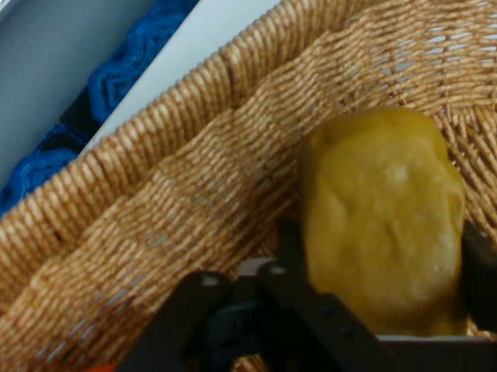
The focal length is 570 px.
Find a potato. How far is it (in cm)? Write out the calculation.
Location: (384, 215)
Edges: (302, 224), (464, 221)
Apparent span = √((464 - 302)² + (224 - 221)²) = 162 px
True span ≈ 4.3 cm
Depth = focal length · true span / apparent span = 570 · 4.3 / 162 = 15.1 cm
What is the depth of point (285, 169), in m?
0.212
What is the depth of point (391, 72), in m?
0.221
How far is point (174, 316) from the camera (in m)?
0.117
